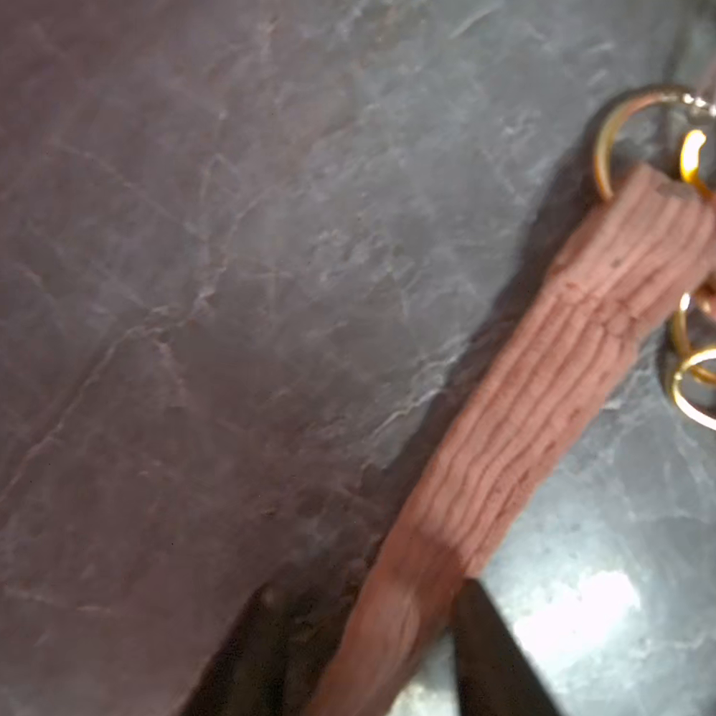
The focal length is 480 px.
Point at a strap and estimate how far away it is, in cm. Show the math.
Location: (645, 248)
Edge pixels: (308, 704), (690, 189)
Size in pixels = √((690 − 308)² + (704 − 189)²) = 641 px
Actual size ≈ 11.6 cm
Distance from the camera = focal length × actual size ÷ size in pixels = 480 × 11.6 ÷ 641 = 8.7 cm
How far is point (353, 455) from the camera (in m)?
0.098
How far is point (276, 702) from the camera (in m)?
0.085
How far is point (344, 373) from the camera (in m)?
0.097
